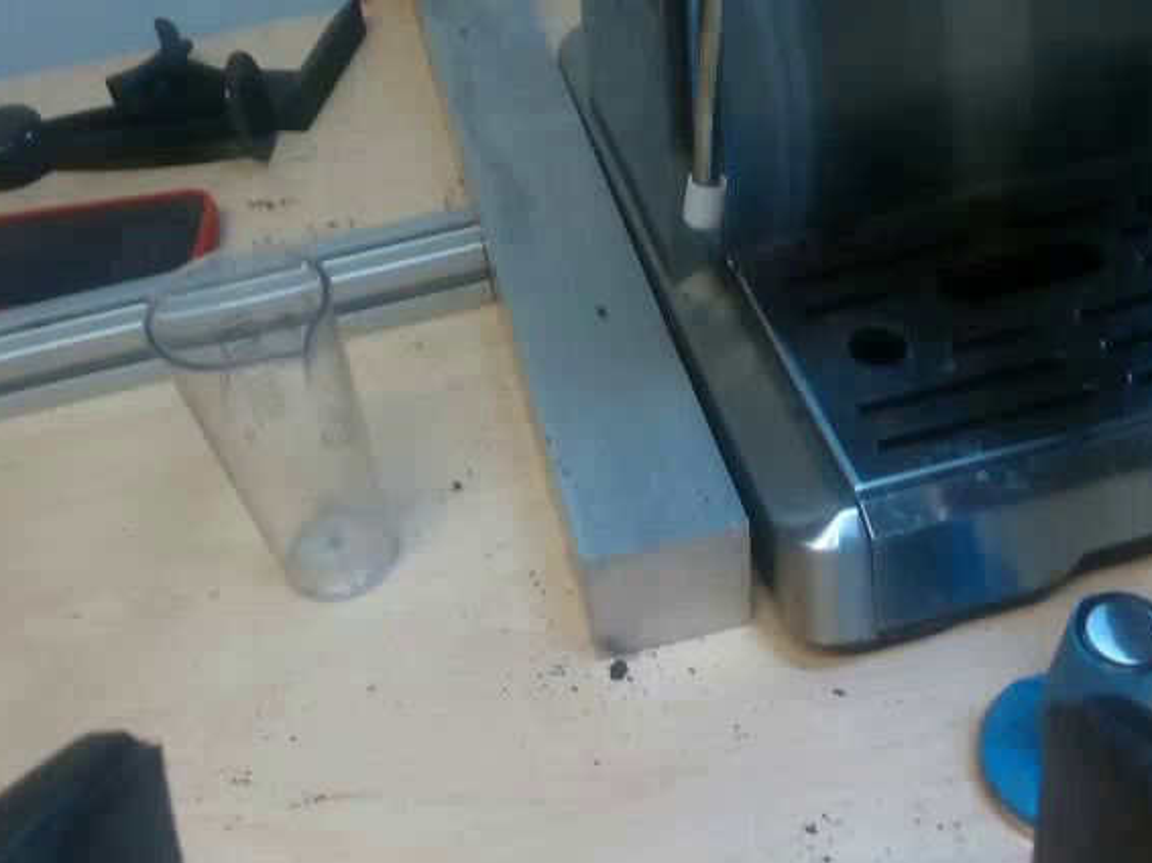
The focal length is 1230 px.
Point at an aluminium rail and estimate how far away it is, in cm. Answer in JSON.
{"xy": [55, 344], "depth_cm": 48.3}
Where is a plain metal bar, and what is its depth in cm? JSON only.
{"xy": [599, 367], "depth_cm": 39.9}
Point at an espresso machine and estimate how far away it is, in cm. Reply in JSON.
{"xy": [953, 467], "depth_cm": 35.4}
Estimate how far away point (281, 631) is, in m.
0.406
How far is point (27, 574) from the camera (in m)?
0.438
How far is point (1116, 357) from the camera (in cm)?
37.5
